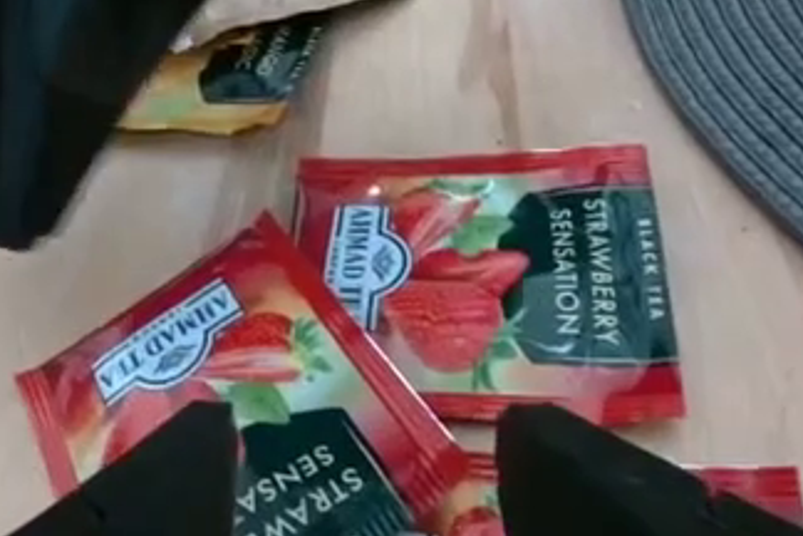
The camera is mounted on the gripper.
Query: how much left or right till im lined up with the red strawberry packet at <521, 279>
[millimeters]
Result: right: 34 millimeters
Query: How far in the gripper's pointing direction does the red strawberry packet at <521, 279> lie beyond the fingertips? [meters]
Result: 0.053 meters
